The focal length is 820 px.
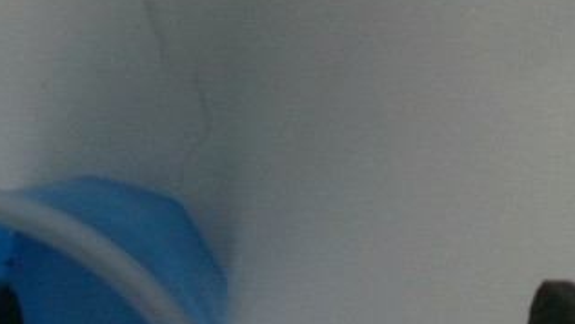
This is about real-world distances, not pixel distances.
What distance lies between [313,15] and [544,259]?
0.07 metres

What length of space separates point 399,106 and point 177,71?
45mm

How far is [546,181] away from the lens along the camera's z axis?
166 mm

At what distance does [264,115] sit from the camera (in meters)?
0.17

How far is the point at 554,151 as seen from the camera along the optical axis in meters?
0.17

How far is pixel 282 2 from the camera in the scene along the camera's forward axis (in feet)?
0.54

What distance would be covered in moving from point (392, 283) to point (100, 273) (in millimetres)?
59

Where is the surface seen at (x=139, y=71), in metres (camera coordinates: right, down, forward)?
(-0.030, -0.018, 0.165)

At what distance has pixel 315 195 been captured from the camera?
0.554ft

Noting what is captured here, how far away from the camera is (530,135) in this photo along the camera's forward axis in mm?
165

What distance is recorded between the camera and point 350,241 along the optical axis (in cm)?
17.0

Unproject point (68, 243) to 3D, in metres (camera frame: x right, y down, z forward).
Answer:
(-0.044, 0.016, 0.162)

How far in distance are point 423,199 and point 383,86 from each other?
0.95 inches

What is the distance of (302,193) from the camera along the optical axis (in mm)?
169

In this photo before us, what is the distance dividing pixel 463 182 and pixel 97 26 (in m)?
0.08

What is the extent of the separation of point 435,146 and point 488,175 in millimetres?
12

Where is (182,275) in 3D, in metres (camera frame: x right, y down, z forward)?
(-0.021, 0.023, 0.166)

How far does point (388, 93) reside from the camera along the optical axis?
165 mm
